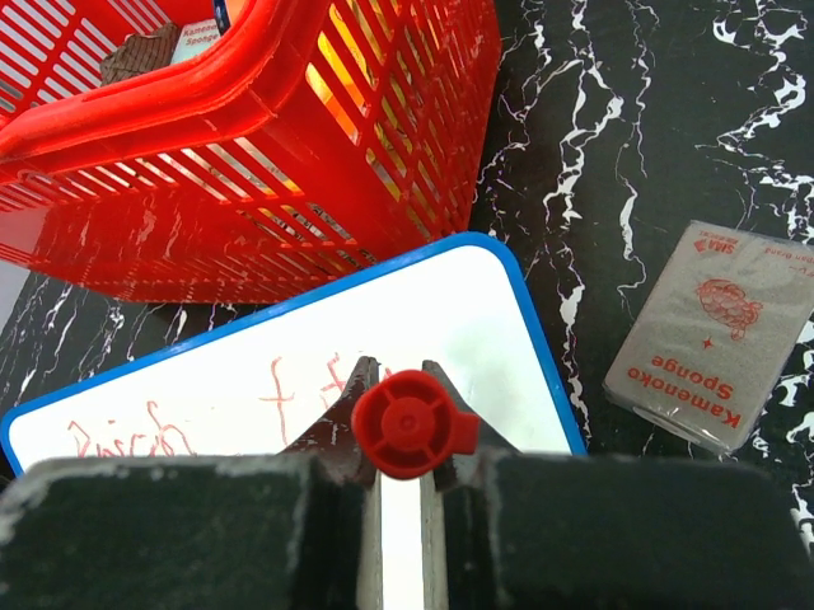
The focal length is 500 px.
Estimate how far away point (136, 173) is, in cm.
22.8
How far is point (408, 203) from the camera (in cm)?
26.6
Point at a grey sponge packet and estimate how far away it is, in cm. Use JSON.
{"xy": [712, 336], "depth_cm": 25.3}
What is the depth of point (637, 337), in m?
0.269
